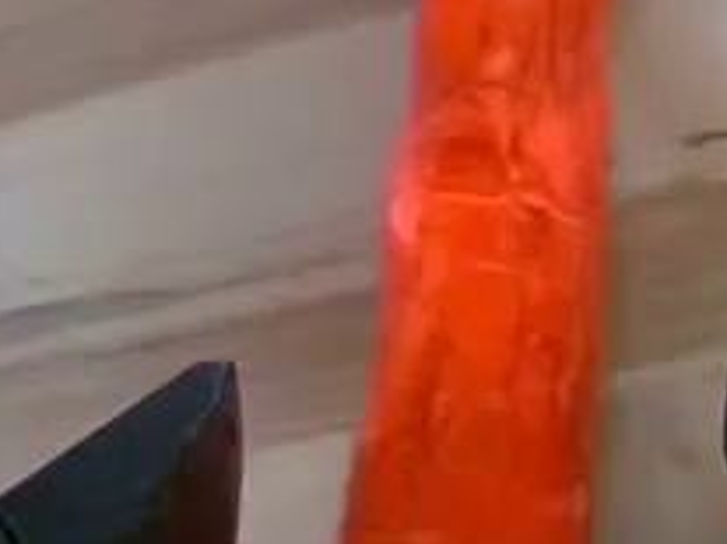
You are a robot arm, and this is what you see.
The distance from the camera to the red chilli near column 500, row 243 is 10.8 centimeters.
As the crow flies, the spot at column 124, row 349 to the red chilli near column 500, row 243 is 5.3 centimeters.
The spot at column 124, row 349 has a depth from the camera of 13.8 centimeters.
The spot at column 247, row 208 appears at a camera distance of 13.2 centimeters.
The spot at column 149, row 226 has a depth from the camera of 13.4 centimeters.
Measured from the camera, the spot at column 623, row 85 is 12.3 centimeters away.
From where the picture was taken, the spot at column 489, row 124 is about 10.7 centimeters away.
